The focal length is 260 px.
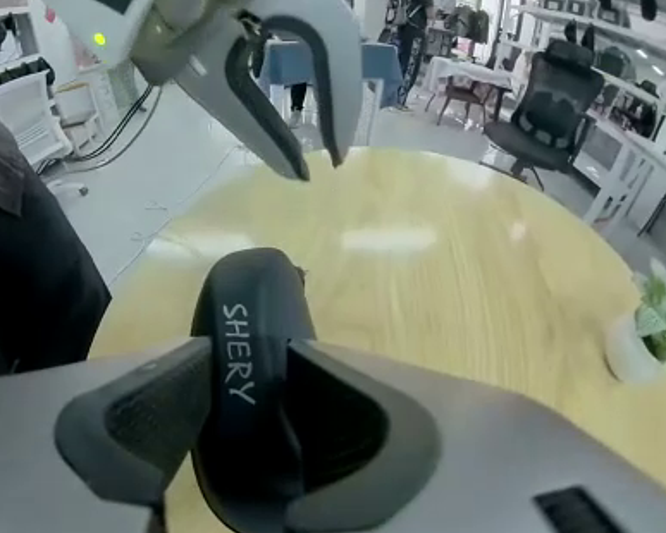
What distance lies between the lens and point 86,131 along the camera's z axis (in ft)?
4.262

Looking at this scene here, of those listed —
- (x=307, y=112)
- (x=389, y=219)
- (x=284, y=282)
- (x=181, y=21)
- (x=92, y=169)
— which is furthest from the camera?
(x=307, y=112)

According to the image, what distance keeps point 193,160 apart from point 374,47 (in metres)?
1.550

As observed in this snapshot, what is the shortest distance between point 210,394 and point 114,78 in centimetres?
364.3

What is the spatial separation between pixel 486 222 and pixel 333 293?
0.217 m

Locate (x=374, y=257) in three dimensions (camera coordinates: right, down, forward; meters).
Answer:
(0.038, -0.008, 0.248)

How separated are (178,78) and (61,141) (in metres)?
1.744

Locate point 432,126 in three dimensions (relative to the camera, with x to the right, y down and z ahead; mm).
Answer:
(1189, -1484, 2696)

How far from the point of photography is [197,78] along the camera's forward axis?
101mm

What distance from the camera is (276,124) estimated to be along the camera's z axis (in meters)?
0.131

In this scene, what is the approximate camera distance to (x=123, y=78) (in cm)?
191.6

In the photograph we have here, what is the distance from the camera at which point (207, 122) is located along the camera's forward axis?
2173 mm

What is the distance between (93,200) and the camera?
121.0 centimetres

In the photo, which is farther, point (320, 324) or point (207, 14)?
point (320, 324)

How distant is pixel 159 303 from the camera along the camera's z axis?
0.180 m

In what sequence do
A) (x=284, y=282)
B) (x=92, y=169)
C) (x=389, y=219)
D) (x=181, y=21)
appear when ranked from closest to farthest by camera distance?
(x=181, y=21), (x=284, y=282), (x=389, y=219), (x=92, y=169)

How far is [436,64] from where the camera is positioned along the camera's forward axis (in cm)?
236.9

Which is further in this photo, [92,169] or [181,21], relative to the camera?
[92,169]

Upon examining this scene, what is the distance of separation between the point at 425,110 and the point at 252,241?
3.589 m

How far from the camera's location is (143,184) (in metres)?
1.404

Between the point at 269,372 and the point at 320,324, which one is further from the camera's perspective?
the point at 320,324

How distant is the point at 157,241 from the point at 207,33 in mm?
202

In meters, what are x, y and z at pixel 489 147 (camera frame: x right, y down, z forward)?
(1.717, -1.152, 2.537)
